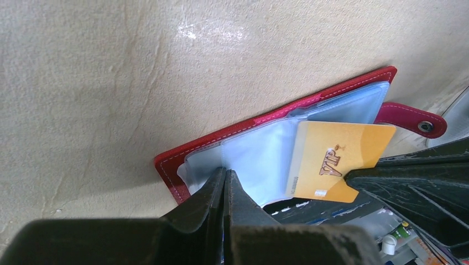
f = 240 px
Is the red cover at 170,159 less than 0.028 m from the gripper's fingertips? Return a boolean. False
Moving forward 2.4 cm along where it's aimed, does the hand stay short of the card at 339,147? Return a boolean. False
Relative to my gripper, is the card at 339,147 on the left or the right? The card at 339,147? right.
